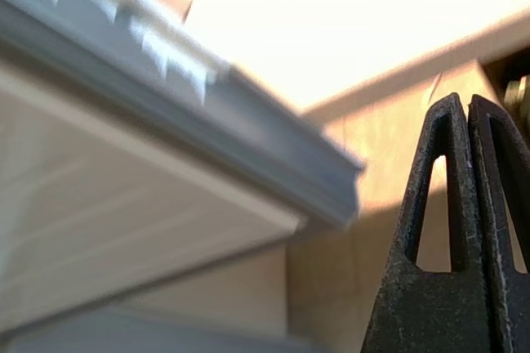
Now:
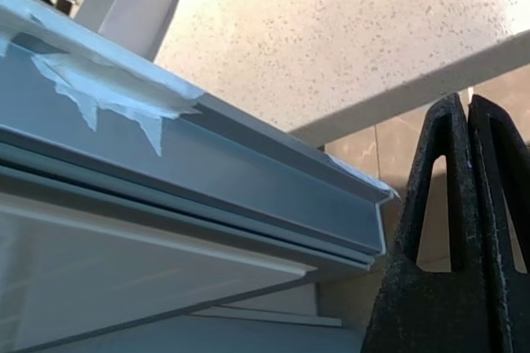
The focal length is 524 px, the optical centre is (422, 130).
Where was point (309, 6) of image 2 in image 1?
[301, 23]
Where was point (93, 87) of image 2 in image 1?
[163, 50]
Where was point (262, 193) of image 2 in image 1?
[270, 147]
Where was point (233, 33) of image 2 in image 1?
[234, 47]
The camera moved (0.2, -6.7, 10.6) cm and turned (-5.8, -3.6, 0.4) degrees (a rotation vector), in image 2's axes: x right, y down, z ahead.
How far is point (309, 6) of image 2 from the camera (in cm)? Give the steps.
In image 1: (301, 23)
Lens distortion: small
Corrected for the turn = (301, 23) rotated by (5.8, 3.6, -0.4) degrees = (332, -31)
Shift in y = -31 - 6 = -37 px
Pixels from centre = -31 - 130 = -161 px
Depth = (focal length * move down - pixels from centre * move ahead) / shift = (524 * (-6.7) - (-161) * 10.6) / (-37) = (-3510.8 - (-1706.6)) / (-37) = -1804.2 / (-37) = 48.8 cm
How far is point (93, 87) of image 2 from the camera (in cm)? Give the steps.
In image 1: (163, 50)
Lens distortion: small
Corrected for the turn = (163, 50) rotated by (5.8, 3.6, -0.4) degrees = (197, -1)
Shift in x = 197 - 93 = 104 px
Pixels from centre = 197 - 422 = -225 px
Depth = (focal length * move right - pixels from centre * move ahead) / shift = (524 * 0.2 - (-225) * 10.6) / 104 = (104.8 - (-2385)) / 104 = 2489.8 / 104 = 23.9 cm
